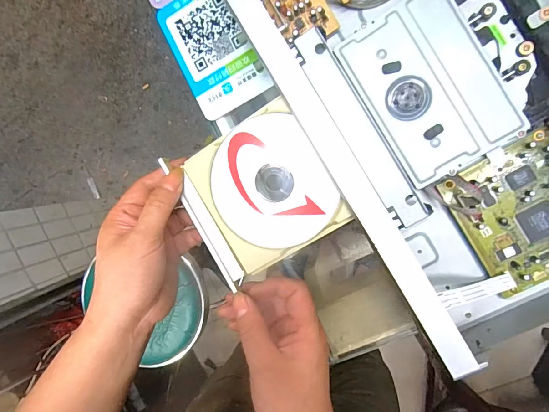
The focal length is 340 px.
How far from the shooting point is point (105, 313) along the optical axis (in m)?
0.273

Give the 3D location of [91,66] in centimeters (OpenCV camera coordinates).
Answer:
(-80.6, -61.4, 150.2)

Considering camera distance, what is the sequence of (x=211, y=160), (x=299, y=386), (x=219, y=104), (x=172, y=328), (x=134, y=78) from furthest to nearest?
(x=134, y=78) > (x=172, y=328) > (x=219, y=104) > (x=211, y=160) > (x=299, y=386)

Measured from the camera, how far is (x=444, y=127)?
26.2cm

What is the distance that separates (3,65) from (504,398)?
2.553m

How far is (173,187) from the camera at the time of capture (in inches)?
11.92

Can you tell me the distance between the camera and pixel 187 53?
356 millimetres

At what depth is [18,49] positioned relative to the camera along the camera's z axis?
62.39 inches

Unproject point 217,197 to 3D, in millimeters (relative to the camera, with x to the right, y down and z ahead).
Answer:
(-52, -8, 311)

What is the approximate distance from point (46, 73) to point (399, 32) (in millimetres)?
1792

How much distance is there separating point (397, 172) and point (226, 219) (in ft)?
0.497

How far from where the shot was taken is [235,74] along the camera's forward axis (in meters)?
0.349

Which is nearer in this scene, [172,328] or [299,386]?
[299,386]

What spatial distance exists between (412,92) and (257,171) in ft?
0.458

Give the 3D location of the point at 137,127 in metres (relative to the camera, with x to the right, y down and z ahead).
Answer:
(-0.600, -0.344, 1.494)

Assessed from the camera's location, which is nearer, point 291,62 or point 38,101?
point 291,62

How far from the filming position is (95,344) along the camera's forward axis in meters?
0.269

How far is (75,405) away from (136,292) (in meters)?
0.099

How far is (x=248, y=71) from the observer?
0.346 metres

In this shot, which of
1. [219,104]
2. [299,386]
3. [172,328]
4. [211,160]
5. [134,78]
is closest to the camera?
[299,386]

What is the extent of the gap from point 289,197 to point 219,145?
8.0 centimetres

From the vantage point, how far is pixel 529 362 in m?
1.248

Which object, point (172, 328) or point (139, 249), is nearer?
point (139, 249)
